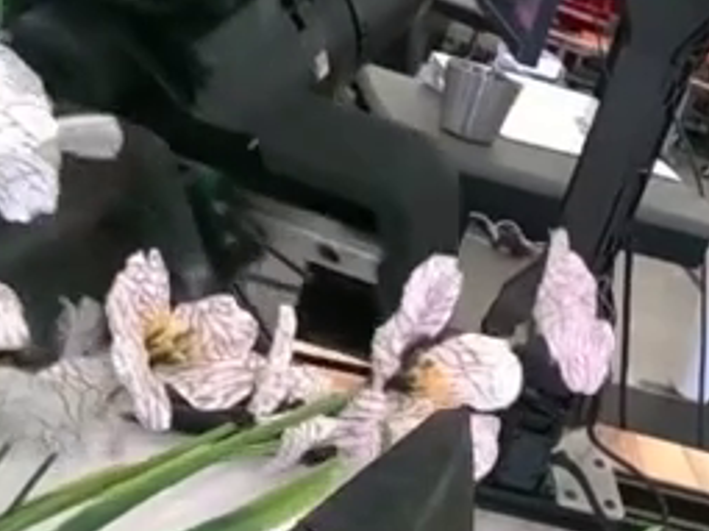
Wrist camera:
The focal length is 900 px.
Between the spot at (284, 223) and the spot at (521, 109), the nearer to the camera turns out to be the spot at (284, 223).
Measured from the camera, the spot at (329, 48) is 9.3 inches away.
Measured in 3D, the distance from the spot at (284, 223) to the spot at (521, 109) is 36.0 inches.
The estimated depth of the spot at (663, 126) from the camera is 20.3 inches.
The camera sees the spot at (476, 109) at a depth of 39.5 inches.
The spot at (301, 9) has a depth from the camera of 9.0 inches.
